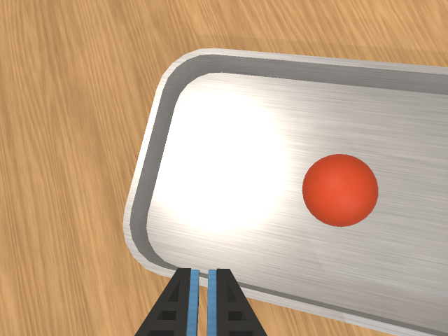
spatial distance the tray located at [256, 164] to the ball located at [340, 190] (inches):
3
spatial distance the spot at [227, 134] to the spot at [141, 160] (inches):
2
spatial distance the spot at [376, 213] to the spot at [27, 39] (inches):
12
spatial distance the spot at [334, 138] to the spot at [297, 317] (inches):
4
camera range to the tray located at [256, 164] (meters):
0.24
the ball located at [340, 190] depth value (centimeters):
18
